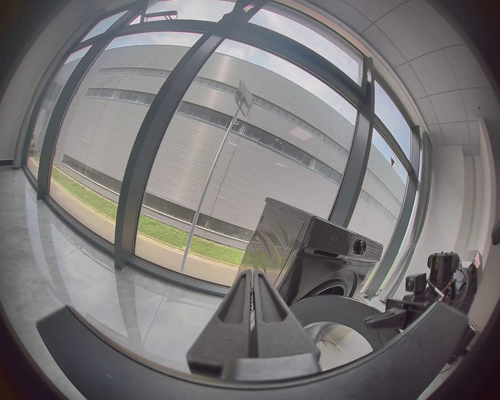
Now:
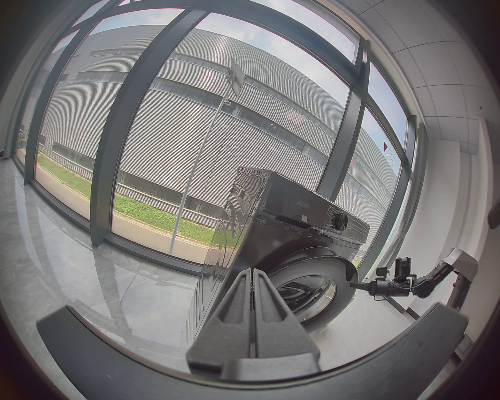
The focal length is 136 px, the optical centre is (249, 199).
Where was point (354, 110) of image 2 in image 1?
[364, 131]
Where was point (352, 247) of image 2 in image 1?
[369, 265]
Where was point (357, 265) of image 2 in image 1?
[371, 278]
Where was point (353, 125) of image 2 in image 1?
[364, 144]
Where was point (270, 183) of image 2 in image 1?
[311, 225]
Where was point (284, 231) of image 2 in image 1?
[319, 261]
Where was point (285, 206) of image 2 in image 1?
[322, 241]
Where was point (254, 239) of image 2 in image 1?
[296, 269]
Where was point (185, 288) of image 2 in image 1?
[211, 309]
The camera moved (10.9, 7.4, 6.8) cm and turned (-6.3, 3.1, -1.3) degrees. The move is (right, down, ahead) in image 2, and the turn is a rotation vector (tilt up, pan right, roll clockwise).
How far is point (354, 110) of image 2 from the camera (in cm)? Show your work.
Match in image 1: (364, 131)
Lens distortion: too large to triangulate
Estimated depth ~ 82.5 cm
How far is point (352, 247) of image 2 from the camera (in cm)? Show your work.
Match in image 1: (369, 265)
Lens distortion: too large to triangulate
Estimated depth ~ 48.3 cm
